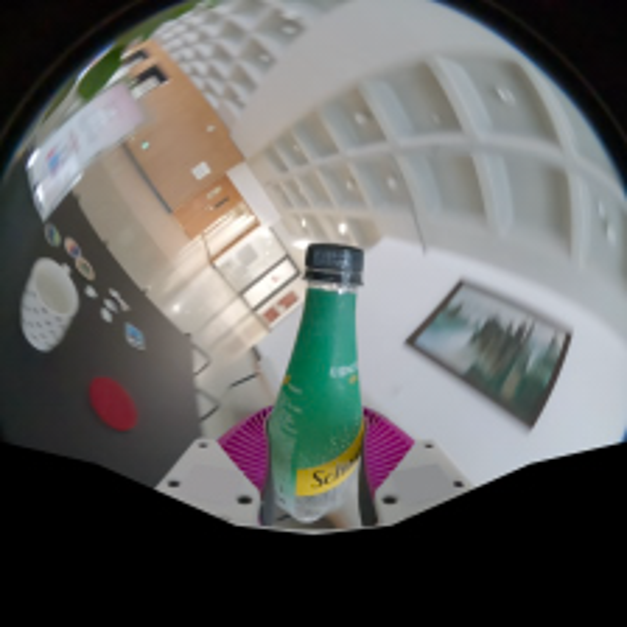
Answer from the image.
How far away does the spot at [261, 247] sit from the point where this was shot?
Maybe 665.4cm.
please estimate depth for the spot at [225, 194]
About 594.7cm.
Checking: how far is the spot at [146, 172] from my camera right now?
445.6cm, roughly.
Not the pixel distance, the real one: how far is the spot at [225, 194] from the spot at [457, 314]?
The distance is about 636.5cm.
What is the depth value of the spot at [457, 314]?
I'd estimate 221.2cm.
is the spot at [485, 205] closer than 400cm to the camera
yes
